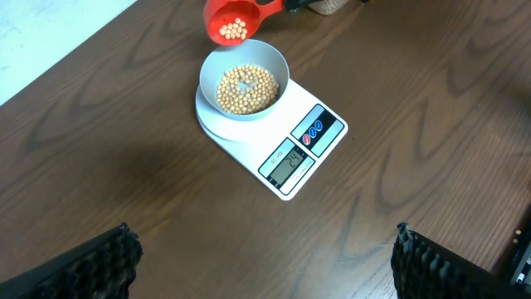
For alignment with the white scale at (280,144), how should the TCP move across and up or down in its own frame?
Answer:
0.8 in right / 3.8 in down
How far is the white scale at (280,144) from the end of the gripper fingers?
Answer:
11.9 in
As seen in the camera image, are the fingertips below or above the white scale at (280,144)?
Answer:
below
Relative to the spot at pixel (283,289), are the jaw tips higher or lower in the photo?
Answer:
higher
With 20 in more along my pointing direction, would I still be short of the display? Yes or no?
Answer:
no
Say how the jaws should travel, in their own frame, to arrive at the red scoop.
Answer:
2.0 in left / 2.8 in up / 10.2 in forward
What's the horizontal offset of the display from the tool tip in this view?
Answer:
0.7 in right
